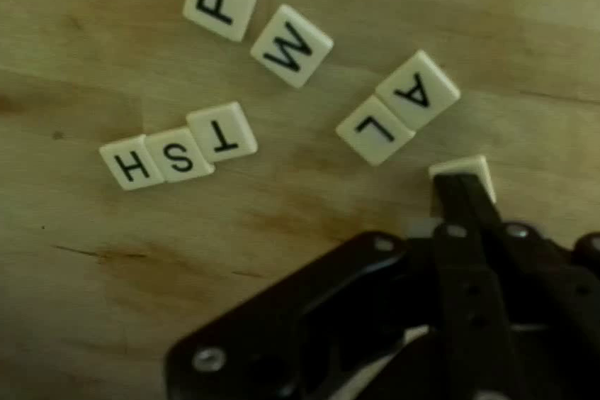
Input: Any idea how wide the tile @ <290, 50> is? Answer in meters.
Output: 0.019 m
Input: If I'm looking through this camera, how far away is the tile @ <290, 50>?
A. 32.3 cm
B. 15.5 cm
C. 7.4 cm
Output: B. 15.5 cm
